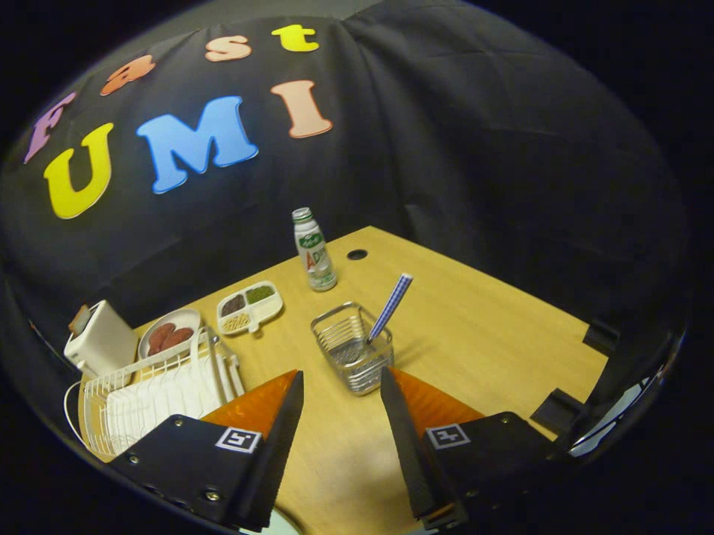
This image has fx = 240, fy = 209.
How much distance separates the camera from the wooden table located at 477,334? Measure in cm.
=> 34.0 centimetres
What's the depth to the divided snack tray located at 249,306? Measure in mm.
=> 498 millimetres
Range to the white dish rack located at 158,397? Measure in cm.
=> 26.5 centimetres
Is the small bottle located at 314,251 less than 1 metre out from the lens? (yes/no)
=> yes
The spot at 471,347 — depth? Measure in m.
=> 0.320 metres
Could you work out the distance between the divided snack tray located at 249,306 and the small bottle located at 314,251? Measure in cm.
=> 20.8 centimetres
